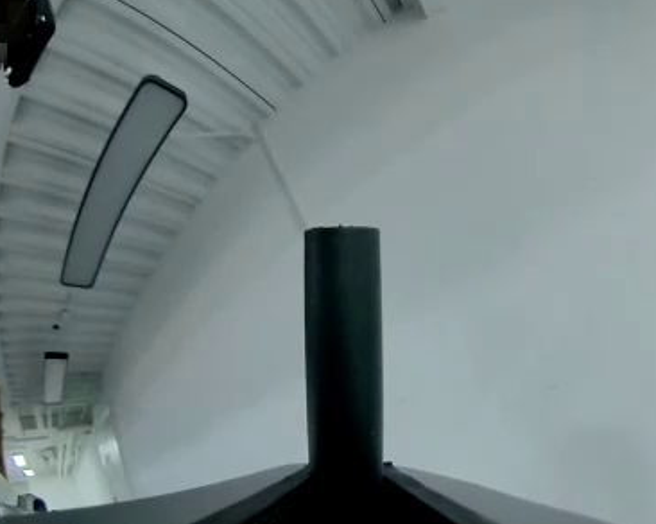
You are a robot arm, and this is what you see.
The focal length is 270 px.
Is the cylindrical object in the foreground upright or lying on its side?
Upright

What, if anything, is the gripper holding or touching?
No object can be seen being held or touched by the gripper.

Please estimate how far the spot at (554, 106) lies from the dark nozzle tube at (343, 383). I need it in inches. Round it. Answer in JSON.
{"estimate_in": 42}

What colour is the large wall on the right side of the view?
White or pale grey

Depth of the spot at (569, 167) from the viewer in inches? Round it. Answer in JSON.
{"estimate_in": 24}

